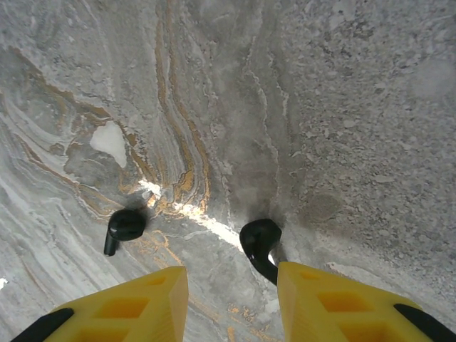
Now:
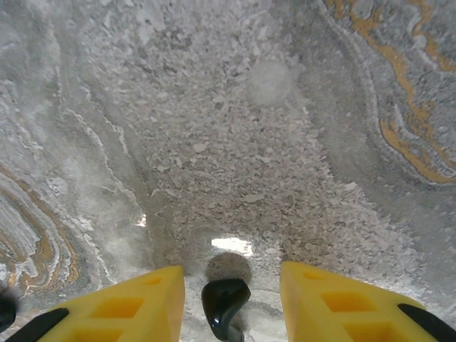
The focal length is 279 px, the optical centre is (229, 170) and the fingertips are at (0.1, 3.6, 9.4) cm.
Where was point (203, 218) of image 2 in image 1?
[330, 186]
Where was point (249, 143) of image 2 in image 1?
[395, 129]
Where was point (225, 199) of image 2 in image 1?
[356, 174]
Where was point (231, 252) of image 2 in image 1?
[345, 224]
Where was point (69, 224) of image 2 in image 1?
[214, 165]
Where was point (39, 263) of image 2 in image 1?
[177, 192]
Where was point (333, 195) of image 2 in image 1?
out of view
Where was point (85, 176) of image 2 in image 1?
[243, 128]
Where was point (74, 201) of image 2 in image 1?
[225, 147]
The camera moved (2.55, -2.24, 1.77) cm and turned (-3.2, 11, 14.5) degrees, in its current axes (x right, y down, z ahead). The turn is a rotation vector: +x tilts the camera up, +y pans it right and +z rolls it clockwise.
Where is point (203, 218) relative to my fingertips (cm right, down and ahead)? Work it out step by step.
Same point in image 1: (330, 186)
Lens distortion: small
Without the rotation = (330, 186) rotated by (3.2, -11, -14.5) degrees = (272, 152)
Parallax in x = 272 - 203 = 69 px
Pixels from centre = 272 - 229 = 43 px
Depth = (focal length · move right - pixels from centre · move ahead) / parallax = (279 · 2.55 - 43 · 1.77) / 69 = (711.45 - 76.11) / 69 = 635.34 / 69 = 9.2 cm
Right of the camera = (x - centre x) · depth / focal length = (203 - 229) · 9.2 / 279 = -0.9 cm
Down from the camera = (y - centre y) · depth / focal length = (218 - 170) · 9.2 / 279 = 1.6 cm
From the fingertips = (right, down, depth) - fingertips = (-0.9, 1.6, 9.2) - (0.1, 3.6, 9.4) = (-1.0, -2.0, -0.2) cm
Between the fingers? no
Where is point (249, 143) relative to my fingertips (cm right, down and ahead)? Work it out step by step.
Same point in image 1: (395, 129)
Lens distortion: small
Without the rotation = (395, 129) rotated by (3.2, -11, -14.5) degrees = (315, 86)
Parallax in x = 315 - 249 = 66 px
Pixels from centre = 315 - 229 = 86 px
Depth = (focal length · move right - pixels from centre · move ahead) / parallax = (279 · 2.55 - 86 · 1.77) / 66 = (711.45 - 152.22) / 66 = 559.23 / 66 = 8.5 cm
Right of the camera = (x - centre x) · depth / focal length = (249 - 229) · 8.5 / 279 = 0.6 cm
Down from the camera = (y - centre y) · depth / focal length = (143 - 170) · 8.5 / 279 = -0.8 cm
From the fingertips = (right, down, depth) - fingertips = (0.6, -0.8, 8.5) - (0.1, 3.6, 9.4) = (0.5, -4.4, -0.9) cm
Between the fingers? no
